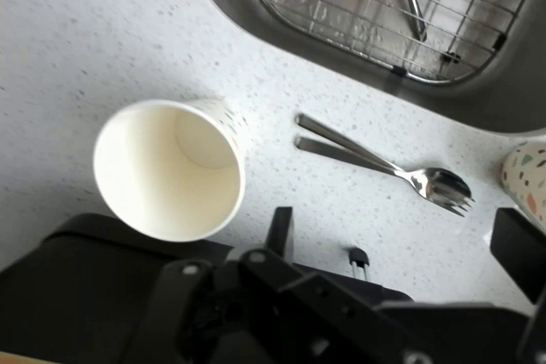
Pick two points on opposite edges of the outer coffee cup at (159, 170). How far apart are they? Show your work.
Physical size ≈ 8.8 cm
Endpoints: (93, 170), (244, 170)
Size in the image = 244 − 93 = 151 px
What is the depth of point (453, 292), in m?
0.398
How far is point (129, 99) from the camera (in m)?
0.313
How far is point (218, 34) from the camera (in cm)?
29.7
